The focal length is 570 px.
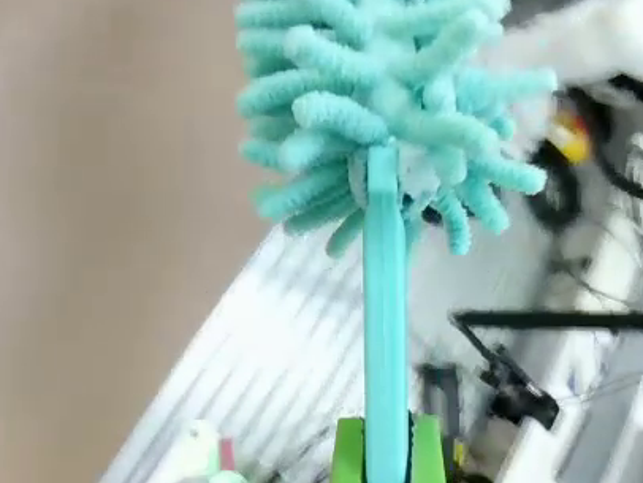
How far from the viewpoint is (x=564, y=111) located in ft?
3.138

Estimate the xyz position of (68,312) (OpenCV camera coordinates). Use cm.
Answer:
(-20.6, 5.5, 43.5)

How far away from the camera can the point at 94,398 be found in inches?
17.27

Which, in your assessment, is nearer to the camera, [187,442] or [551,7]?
[187,442]

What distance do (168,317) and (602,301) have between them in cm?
74.8

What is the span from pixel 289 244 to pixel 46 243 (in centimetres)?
33.7

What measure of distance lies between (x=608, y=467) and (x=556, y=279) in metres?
0.358

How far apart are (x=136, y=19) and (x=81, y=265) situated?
230 mm

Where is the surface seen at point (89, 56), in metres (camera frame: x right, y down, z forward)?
(-0.201, -0.167, 0.462)

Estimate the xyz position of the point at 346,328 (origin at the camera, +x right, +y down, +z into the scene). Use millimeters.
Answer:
(32, 114, 747)

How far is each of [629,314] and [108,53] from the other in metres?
0.552

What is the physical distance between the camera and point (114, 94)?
0.473 meters

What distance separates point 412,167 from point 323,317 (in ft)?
1.984

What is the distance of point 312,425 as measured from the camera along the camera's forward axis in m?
0.703

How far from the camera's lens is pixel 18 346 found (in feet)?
1.344

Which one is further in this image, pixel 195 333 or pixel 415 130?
pixel 195 333

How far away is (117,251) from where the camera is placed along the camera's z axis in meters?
0.463

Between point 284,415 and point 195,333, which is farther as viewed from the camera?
point 284,415

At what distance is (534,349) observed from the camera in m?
0.884

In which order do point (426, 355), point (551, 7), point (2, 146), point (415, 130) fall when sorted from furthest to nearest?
point (551, 7) > point (426, 355) > point (2, 146) > point (415, 130)

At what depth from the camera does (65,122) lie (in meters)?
0.447

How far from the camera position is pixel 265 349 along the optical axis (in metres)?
0.679

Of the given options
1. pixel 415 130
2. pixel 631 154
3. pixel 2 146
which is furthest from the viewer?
pixel 631 154
